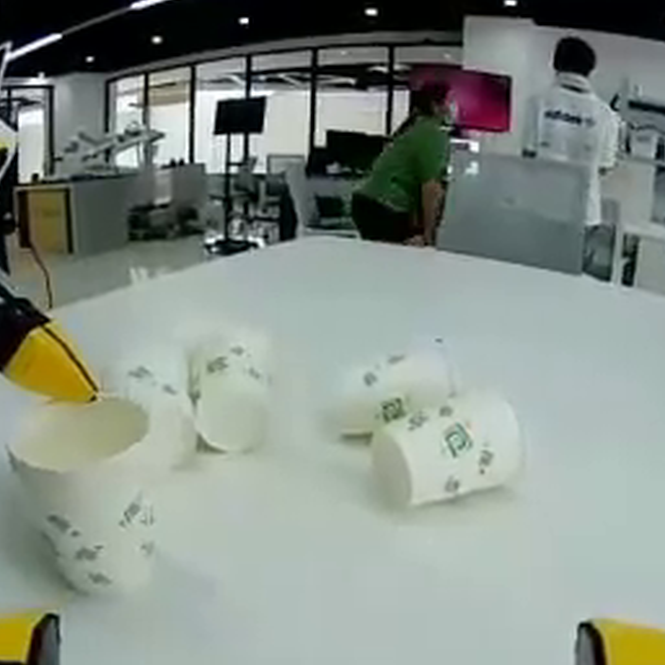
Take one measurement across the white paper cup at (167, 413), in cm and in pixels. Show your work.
Physical size ≈ 8.7 cm
Edge pixels: (137, 352), (190, 458)
Size in pixels = √((190 - 137)² + (458 - 352)²) = 119 px
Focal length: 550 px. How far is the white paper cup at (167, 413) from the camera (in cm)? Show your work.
Distance = focal length · physical size / size in pixels = 550 · 8.7 / 119 = 40.2 cm
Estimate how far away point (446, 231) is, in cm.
164.9
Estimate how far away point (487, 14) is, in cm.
420.9
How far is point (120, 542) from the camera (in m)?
0.245
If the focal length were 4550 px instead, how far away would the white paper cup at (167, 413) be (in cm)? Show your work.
Distance = focal length · physical size / size in pixels = 4550 · 8.7 / 119 = 332.6 cm
